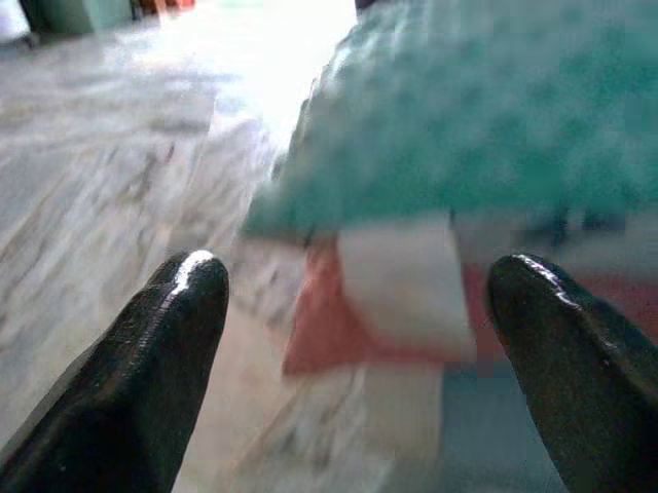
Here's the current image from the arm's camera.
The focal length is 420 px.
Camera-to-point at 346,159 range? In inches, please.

7.1

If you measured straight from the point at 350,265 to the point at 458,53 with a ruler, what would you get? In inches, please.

4.3

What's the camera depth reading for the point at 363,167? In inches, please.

7.0

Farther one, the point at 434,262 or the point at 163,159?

point at 163,159

